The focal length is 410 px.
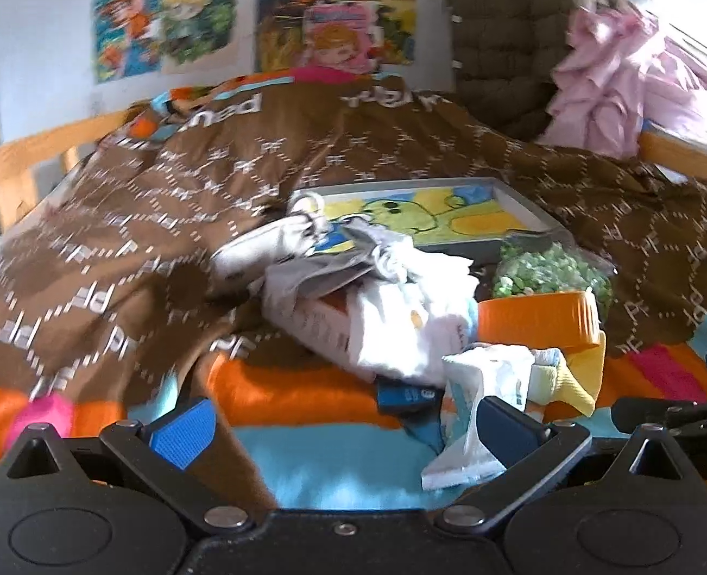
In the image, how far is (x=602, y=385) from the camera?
11.33 inches

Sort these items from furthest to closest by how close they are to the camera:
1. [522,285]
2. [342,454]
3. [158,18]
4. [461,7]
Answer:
1. [158,18]
2. [461,7]
3. [522,285]
4. [342,454]

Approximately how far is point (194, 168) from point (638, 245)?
71.7cm

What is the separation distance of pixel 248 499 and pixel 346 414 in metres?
0.091

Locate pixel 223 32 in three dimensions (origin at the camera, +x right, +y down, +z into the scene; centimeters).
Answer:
(-40.7, -81.4, 105.8)

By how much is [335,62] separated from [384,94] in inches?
18.22

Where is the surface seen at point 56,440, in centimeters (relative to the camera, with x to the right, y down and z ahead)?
(-6.8, 3.4, 6.9)

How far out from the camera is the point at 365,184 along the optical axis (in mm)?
656

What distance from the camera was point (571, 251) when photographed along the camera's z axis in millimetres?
400

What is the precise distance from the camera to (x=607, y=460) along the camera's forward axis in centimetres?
7.6

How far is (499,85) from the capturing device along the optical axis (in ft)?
2.888

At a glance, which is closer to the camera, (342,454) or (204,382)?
(342,454)

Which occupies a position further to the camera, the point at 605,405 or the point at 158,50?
the point at 158,50

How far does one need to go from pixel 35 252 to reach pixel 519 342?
0.456 m

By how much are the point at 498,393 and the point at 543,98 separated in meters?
0.850

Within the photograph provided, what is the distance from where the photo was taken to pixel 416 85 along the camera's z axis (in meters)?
1.238

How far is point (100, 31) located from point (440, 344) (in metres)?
1.442

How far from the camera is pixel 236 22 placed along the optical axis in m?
1.049

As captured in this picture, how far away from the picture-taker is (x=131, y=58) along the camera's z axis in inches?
40.68

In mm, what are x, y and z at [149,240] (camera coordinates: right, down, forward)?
(-232, -55, 420)

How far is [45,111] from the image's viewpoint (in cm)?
103.2

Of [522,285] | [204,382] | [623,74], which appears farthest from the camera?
[623,74]

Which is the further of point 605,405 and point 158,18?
point 158,18
